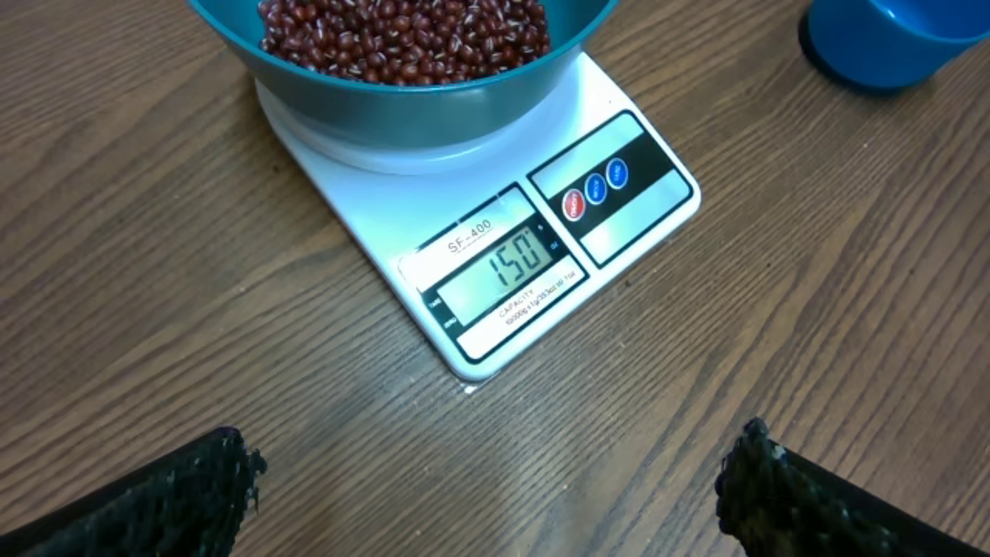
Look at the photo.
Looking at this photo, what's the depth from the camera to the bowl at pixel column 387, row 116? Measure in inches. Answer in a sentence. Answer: The camera sees the bowl at a depth of 6.6 inches.
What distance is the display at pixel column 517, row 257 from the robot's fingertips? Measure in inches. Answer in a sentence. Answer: The display at pixel column 517, row 257 lies roughly 5.4 inches from the fingertips.
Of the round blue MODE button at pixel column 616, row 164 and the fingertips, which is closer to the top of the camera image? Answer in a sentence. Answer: The round blue MODE button at pixel column 616, row 164 is closer to the top edge than the fingertips.
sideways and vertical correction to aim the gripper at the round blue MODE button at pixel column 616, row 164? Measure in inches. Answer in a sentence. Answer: To line the gripper up with the round blue MODE button at pixel column 616, row 164, it should move 2.3 inches right and 0.6 inches up.
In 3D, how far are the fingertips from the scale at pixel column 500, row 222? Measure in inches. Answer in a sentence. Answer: From the end effector fingertips to the scale it is 5.7 inches.
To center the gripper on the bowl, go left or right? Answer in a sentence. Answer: In the photo, the bowl is found to the left of the gripper.
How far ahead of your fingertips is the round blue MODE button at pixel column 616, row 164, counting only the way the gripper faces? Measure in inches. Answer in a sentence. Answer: Projected onto the approach axis, the distance from the fingertips to the round blue MODE button at pixel column 616, row 164 comes to 6.8 inches.
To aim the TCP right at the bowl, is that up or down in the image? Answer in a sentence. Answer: Judging by the wrist camera, the tool tip reaches alignment with the bowl by moving up.
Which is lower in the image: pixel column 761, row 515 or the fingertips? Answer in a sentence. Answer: In the image, pixel column 761, row 515 appears lower than the fingertips.
